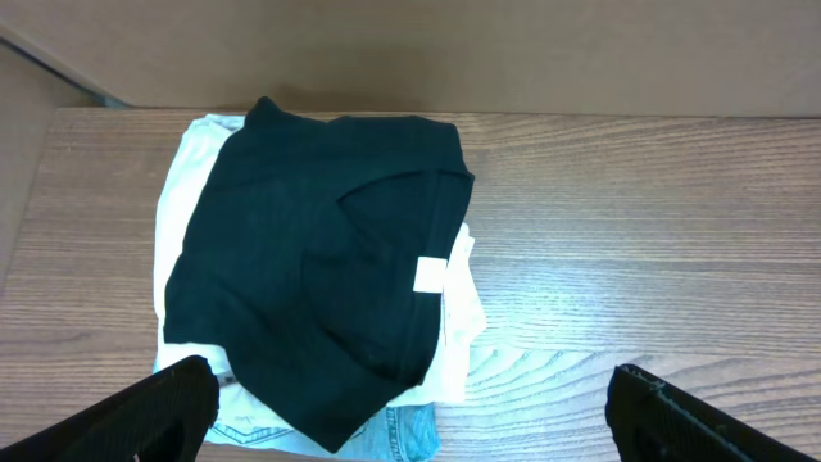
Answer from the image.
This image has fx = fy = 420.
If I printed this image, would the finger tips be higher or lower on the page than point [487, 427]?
higher
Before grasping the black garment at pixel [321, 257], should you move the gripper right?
no
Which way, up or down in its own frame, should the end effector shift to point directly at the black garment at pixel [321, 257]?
down
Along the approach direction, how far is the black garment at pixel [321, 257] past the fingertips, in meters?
roughly 0.199 meters
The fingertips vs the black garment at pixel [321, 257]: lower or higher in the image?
lower
